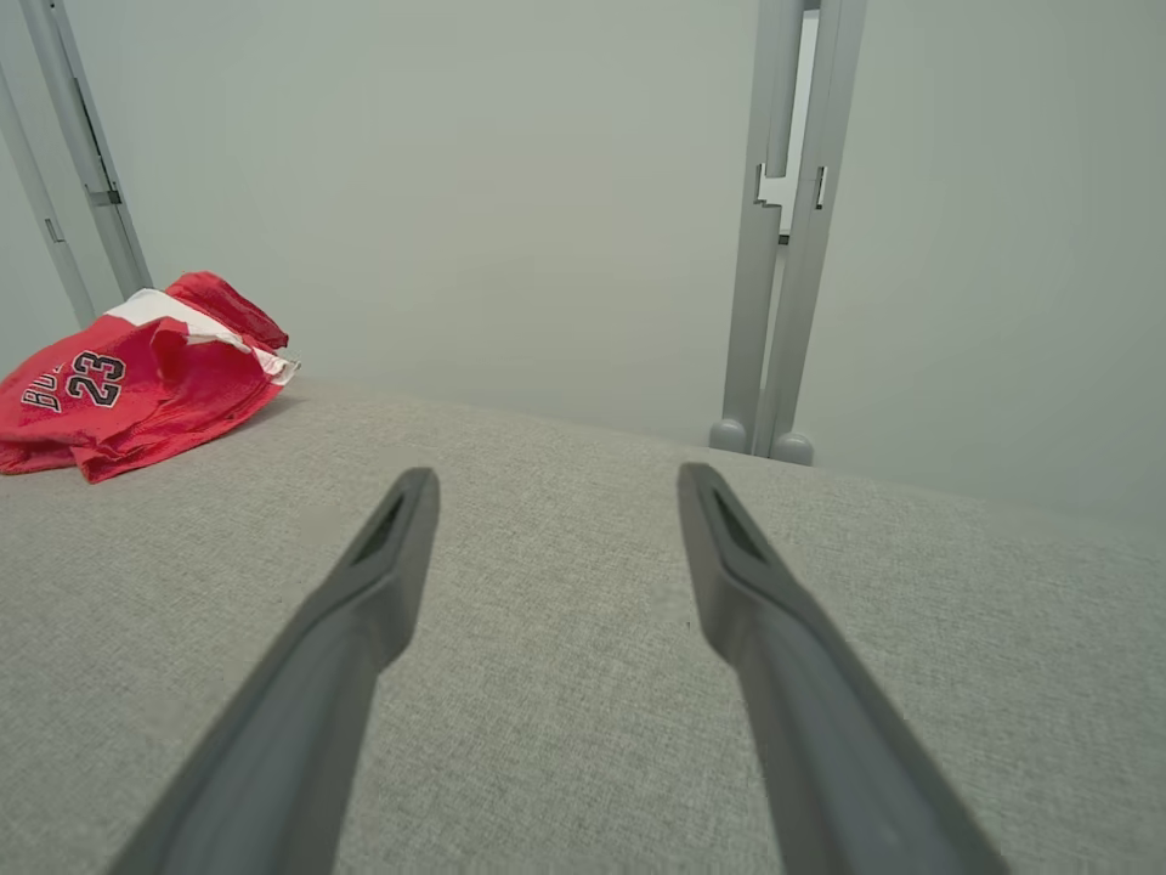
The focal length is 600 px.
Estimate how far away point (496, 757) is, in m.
0.19
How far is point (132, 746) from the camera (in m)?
0.20
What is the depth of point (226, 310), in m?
0.52
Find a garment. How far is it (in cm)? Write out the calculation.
Location: (148, 384)
Opposite edges: (0, 471), (263, 313)
Apparent span = √((263 − 0)² + (471 − 313)²) = 307 px
True span ≈ 22.3 cm
Distance = focal length × true span / apparent span = 600 × 22.3 / 307 = 43.6 cm
